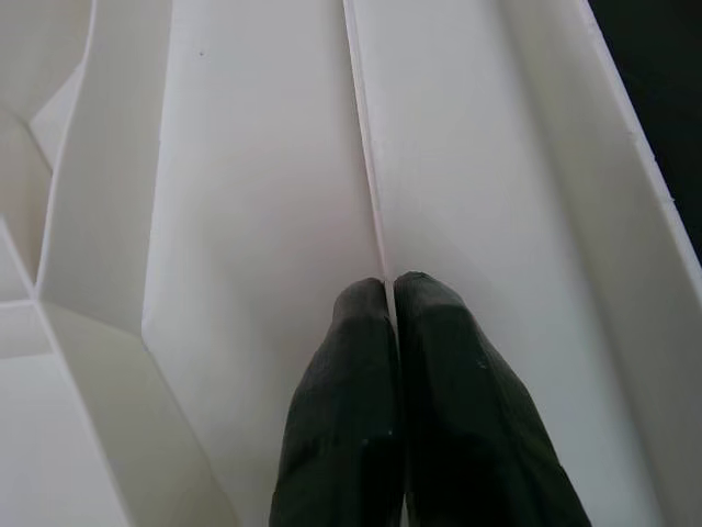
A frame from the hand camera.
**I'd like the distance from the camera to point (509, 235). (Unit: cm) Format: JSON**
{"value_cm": 11.3}

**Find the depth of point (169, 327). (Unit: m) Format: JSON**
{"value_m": 0.118}

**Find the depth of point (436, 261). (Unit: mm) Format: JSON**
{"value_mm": 114}

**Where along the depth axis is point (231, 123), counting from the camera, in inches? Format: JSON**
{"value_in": 5.5}

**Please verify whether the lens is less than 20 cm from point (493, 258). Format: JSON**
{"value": true}

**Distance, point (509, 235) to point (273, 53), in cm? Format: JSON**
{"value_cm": 9.5}

